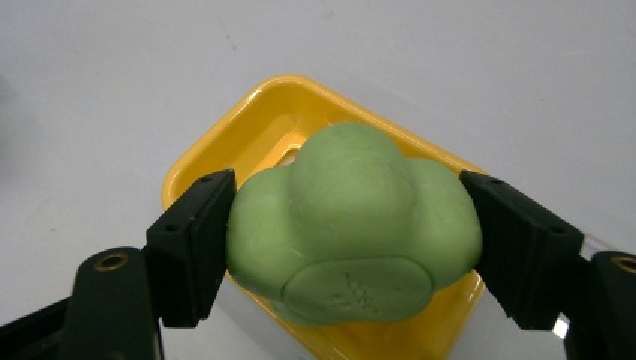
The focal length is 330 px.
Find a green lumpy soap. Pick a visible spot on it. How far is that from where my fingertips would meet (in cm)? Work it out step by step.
Where the fingertips would meet: pixel (343, 198), depth ≈ 11.2 cm
Green lumpy soap: pixel (353, 231), depth ≈ 6.4 cm
Ahead = object depth − fingertip depth = 6.4 − 11.2 = -4.8 cm
Right of the fingertips ≈ -0.2 cm
Down from the fingertips ≈ 0.4 cm
Distance = √(ahead² + right² + down²) = √((-4.8)² + (-0.2)² + 0.4²) = 4.8 cm
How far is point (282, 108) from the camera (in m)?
0.172
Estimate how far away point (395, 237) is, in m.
0.066
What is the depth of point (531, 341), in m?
0.132
